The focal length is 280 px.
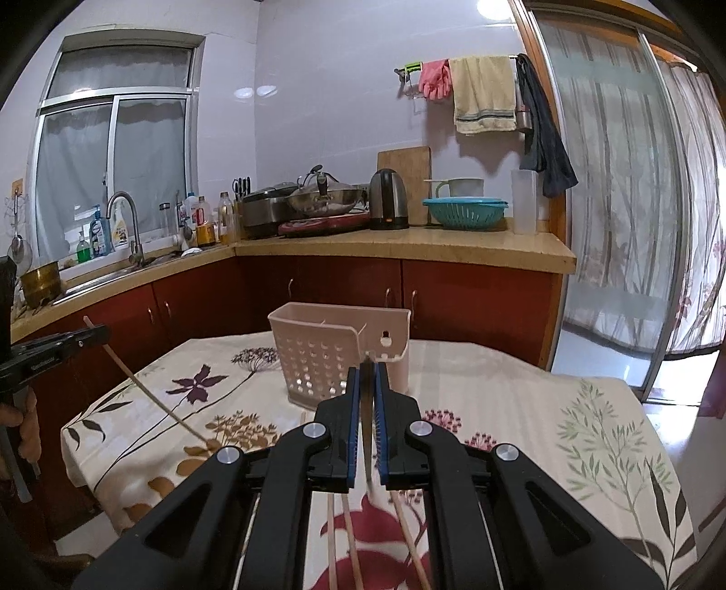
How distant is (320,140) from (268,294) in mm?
907

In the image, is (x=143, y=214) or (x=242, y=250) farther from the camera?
(x=143, y=214)

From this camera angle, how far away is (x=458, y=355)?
530 mm

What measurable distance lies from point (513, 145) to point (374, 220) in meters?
0.65

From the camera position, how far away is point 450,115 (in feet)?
3.05

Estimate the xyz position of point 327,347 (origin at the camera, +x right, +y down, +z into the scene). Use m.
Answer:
(-0.047, 0.051, 0.335)

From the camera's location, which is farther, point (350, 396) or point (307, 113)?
point (307, 113)

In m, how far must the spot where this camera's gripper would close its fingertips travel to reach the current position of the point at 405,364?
0.22

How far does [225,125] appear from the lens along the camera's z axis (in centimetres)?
133.8

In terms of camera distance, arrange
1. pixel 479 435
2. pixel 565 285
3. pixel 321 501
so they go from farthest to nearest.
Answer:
pixel 565 285
pixel 479 435
pixel 321 501

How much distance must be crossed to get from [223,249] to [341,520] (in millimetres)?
1030

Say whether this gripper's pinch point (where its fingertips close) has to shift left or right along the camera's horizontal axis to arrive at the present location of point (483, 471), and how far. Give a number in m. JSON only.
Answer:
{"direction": "right", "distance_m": 0.031}

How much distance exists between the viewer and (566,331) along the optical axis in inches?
44.09

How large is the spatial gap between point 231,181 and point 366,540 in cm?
185.3

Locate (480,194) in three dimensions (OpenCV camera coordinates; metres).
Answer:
(0.406, -0.395, 0.868)

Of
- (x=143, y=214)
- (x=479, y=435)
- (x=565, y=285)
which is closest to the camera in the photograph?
(x=479, y=435)

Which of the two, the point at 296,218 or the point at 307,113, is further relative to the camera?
the point at 307,113

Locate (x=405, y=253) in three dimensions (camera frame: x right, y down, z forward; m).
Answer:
(0.094, -0.122, 0.637)

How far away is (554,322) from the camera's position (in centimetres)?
54.2

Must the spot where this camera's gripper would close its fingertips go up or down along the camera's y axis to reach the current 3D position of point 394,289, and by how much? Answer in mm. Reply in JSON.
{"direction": "up", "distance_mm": 78}

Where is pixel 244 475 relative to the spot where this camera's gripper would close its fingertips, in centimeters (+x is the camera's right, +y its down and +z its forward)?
(-3.3, 0.8, -7.1)

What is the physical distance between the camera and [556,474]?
22.0 centimetres

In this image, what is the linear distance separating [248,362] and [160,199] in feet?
4.76

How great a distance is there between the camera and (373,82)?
1.03 m

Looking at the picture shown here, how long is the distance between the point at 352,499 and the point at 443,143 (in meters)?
1.22

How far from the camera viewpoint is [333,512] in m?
0.22

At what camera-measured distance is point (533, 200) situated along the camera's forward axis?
703 millimetres
